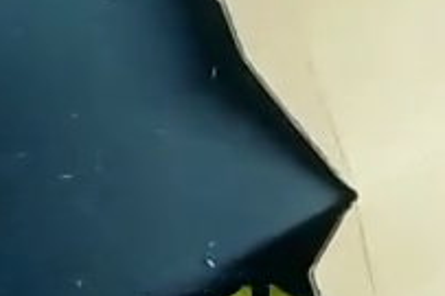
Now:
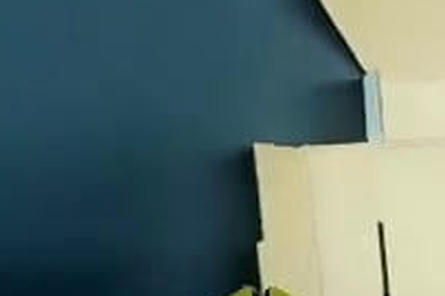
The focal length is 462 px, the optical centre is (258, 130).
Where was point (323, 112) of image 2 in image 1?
hidden
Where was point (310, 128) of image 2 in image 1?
out of view
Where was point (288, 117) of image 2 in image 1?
out of view
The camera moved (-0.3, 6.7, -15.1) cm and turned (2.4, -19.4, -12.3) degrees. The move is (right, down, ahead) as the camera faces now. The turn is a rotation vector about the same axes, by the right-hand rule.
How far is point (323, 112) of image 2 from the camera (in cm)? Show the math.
Same point in image 1: hidden, so can't triangulate
Estimated depth: about 25.8 cm
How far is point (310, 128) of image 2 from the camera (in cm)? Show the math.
Same point in image 1: out of view, so can't triangulate
Estimated depth: about 25.4 cm
